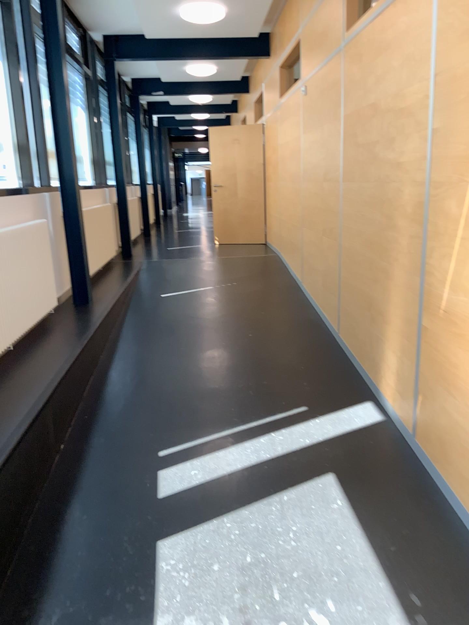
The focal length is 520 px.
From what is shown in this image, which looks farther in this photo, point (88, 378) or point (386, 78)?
point (88, 378)

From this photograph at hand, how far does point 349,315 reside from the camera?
13.5ft

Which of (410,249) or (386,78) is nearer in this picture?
(410,249)

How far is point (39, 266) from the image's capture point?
4.05m

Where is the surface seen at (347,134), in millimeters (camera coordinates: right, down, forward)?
(851, -1287, 3902)

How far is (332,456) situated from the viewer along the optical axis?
292 centimetres

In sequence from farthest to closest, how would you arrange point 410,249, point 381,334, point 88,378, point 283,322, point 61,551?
1. point 283,322
2. point 88,378
3. point 381,334
4. point 410,249
5. point 61,551

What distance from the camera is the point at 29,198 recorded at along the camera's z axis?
14.1 feet

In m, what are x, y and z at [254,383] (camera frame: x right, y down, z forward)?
(0.15, 0.57, 3.80)

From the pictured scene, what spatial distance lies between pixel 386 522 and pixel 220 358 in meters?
2.08

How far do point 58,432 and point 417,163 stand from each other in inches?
96.4

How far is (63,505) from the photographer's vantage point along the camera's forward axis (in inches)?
102

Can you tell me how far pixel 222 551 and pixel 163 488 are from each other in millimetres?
545

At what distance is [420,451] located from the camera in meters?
2.81

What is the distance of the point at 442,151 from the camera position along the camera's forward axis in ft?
7.85

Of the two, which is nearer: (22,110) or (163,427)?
(163,427)

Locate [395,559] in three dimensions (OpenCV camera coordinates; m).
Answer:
(0.68, 1.07, 2.19)

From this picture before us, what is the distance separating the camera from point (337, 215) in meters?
4.30

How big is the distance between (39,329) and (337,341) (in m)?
2.44

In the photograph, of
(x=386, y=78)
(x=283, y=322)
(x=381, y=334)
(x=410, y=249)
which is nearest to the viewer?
(x=410, y=249)

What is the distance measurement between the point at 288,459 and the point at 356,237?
1734 millimetres

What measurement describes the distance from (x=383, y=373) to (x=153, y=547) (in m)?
1.78

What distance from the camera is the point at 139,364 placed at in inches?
164
